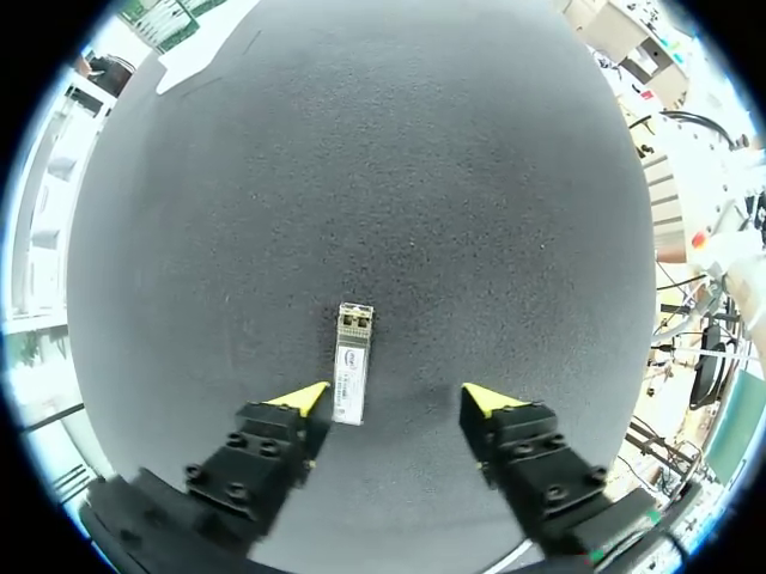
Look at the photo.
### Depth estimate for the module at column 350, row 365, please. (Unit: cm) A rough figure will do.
10 centimetres.

